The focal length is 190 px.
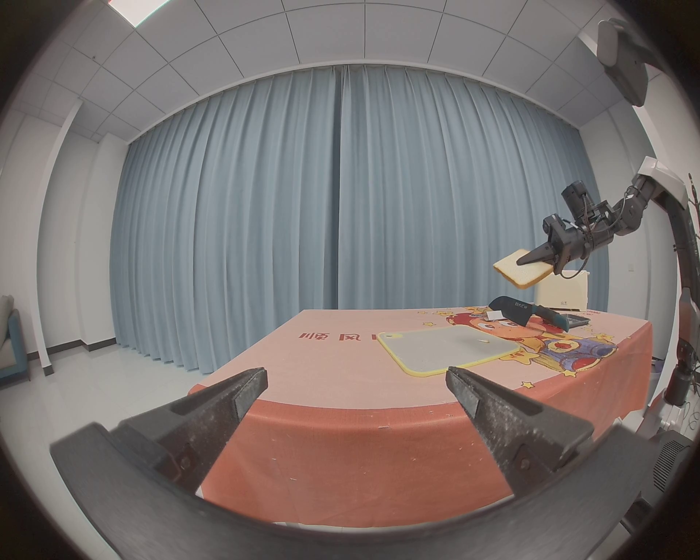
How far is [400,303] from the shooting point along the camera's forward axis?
120.2 centimetres

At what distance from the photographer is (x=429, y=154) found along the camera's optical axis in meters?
1.164

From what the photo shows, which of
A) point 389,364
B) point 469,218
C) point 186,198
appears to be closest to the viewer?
point 389,364

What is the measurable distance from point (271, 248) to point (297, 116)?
1.106 meters

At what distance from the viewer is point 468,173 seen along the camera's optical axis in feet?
3.778

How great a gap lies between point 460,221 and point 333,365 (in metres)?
1.291

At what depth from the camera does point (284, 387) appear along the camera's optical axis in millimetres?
219

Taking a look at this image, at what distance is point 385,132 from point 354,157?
1.095 ft

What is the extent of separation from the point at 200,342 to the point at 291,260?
111.3cm

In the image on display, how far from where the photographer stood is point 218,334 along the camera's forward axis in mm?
1292

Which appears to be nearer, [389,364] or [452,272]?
[389,364]

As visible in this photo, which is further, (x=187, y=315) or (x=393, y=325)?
(x=187, y=315)

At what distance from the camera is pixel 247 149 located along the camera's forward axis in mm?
1233

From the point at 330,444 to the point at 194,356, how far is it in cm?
186.9

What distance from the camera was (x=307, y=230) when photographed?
1.210 m

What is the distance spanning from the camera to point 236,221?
125.7 cm

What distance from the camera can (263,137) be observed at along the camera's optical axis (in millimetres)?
1216

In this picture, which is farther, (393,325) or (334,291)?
(334,291)

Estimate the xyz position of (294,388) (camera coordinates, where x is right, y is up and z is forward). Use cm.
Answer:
(-7.0, -14.2, 21.7)

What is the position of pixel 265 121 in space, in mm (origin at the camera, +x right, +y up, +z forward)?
(-701, 1303, 1209)

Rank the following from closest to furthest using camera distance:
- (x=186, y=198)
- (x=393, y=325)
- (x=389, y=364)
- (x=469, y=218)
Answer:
1. (x=389, y=364)
2. (x=393, y=325)
3. (x=469, y=218)
4. (x=186, y=198)

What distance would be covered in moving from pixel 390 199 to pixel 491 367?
45.90 inches

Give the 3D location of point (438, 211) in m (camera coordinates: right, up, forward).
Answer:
(0.607, 0.453, 1.176)
